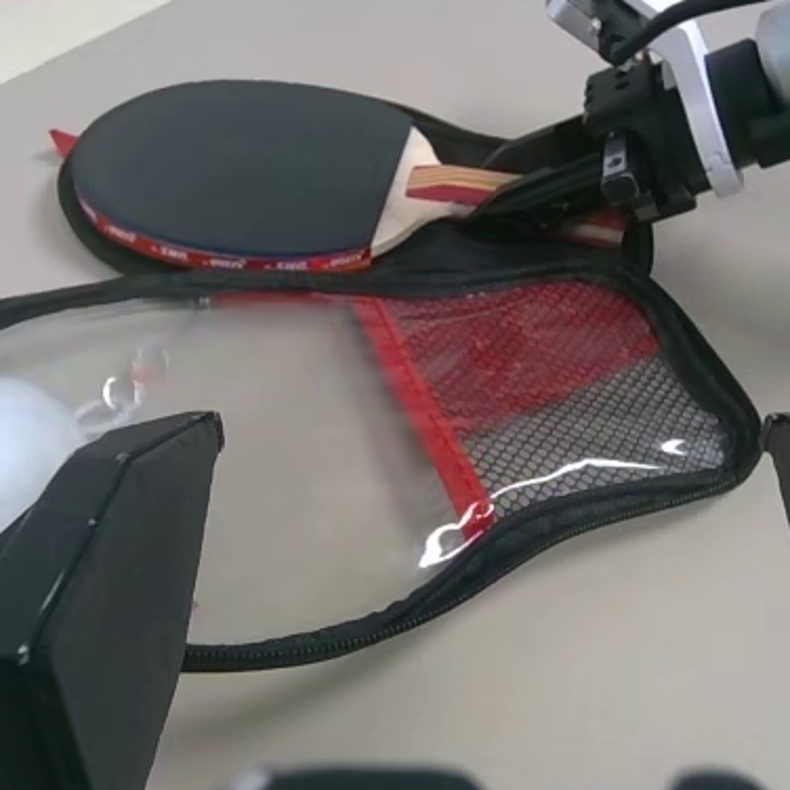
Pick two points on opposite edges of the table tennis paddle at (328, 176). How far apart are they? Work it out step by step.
Real size ≈ 20.3 cm
Edges: (69, 171), (506, 180)
Size in pixels = sqrt((506 - 69)^2 + (180 - 171)^2) = 437 px
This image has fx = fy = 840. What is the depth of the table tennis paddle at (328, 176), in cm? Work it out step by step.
Depth = focal length * real size / size in pixels = 840 * 20.3 / 437 = 39.0 cm
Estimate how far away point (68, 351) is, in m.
0.33
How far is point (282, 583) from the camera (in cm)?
25.6
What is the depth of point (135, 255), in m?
0.36
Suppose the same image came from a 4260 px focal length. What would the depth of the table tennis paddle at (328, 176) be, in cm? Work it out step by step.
Depth = focal length * real size / size in pixels = 4260 * 20.3 / 437 = 197.9 cm
